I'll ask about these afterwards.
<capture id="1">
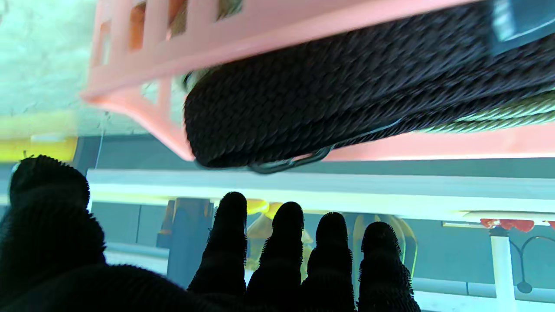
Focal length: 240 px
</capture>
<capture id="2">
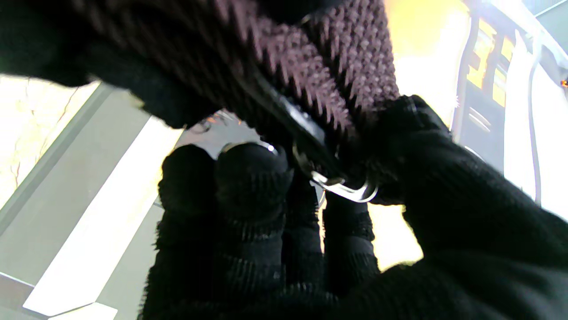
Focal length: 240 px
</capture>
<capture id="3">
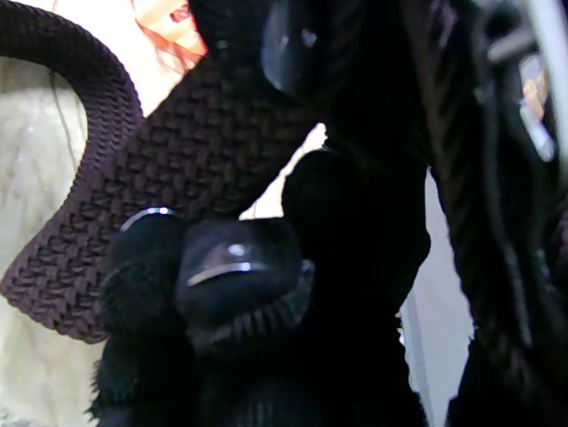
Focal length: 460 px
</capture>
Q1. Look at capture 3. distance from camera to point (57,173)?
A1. 8.8in

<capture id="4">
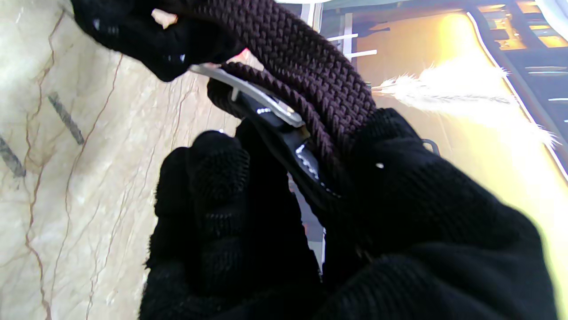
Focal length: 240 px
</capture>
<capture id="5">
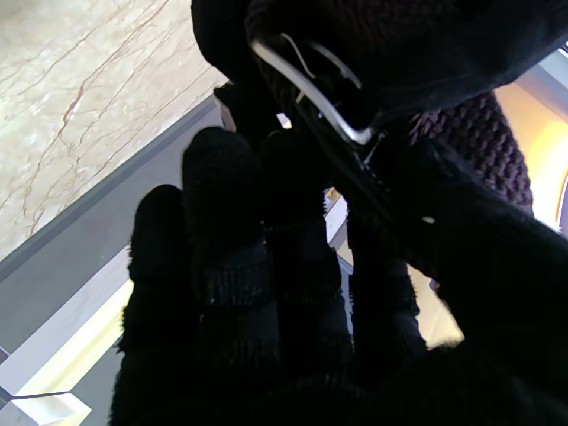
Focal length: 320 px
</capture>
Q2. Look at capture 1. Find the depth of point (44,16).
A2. 5.3in

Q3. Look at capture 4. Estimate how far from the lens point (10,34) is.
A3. 6.9in

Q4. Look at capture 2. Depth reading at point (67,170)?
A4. 12.8in

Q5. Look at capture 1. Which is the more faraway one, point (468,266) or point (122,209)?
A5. point (122,209)

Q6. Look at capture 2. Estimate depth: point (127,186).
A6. 13.4in

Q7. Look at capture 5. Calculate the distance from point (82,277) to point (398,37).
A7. 16.2in

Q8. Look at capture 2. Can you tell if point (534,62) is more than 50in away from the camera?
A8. nope

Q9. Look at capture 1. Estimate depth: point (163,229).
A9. 18.6in

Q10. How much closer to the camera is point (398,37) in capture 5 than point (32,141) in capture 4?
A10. 4.3in

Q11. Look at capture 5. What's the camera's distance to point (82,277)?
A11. 15.1in

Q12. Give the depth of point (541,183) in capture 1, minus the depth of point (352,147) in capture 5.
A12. 9.4in

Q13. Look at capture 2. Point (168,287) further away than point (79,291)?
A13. nope

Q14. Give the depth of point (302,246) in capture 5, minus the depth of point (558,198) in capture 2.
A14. -22.0in

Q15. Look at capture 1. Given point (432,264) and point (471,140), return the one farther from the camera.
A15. point (432,264)

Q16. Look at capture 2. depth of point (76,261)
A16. 12.0in

